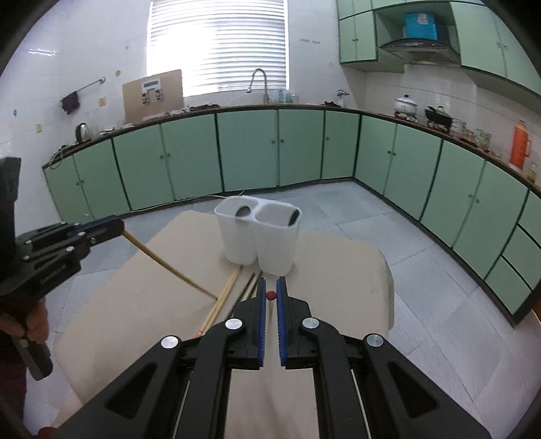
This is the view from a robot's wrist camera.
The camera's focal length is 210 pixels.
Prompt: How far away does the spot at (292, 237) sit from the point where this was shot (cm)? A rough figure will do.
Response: 34 cm

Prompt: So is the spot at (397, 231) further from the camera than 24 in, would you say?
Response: yes

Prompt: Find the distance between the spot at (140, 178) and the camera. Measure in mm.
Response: 1433 mm

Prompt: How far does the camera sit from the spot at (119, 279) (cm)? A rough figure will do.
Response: 37 cm

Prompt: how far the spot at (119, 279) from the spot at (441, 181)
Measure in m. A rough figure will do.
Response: 1.76 m

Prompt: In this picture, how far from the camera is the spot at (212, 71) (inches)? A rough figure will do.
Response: 61 in

